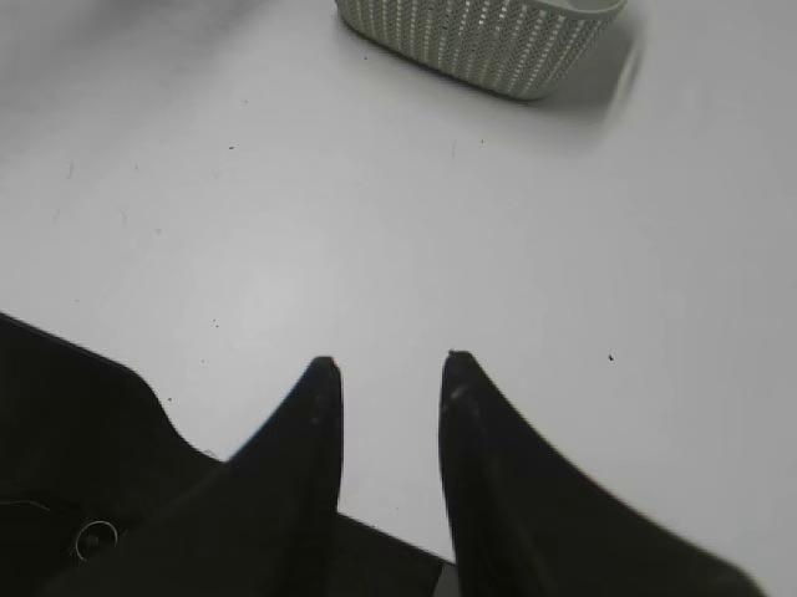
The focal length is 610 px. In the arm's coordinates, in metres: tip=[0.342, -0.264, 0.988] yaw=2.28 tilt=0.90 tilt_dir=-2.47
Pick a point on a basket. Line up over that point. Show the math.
Basket: at (480, 37)
Spot straight below the gripper: (371, 513)
Offset right in the image ≈ 0.066 m
Offset up in the image ≈ 0.273 m
Image right, in the arm's axes = (cos(yaw), sin(yaw)) = (cos(2.28), sin(2.28)) = (-0.651, 0.759)
Image up, in the arm's axes = (-sin(yaw), cos(yaw)) = (-0.759, -0.651)
Move = offset right * image right + offset up * image up = 0.066 * (-0.651, 0.759) + 0.273 * (-0.759, -0.651) = (-0.250, -0.128) m
Goal = tip + move = (0.342, -0.264) + (-0.250, -0.128) = (0.092, -0.392) m
Length of the move = sqrt((-0.250)^2 + (-0.128)^2) = 0.281 m
Lined up to begin with (within 0.02 m)? 0.281 >= 0.02, so no
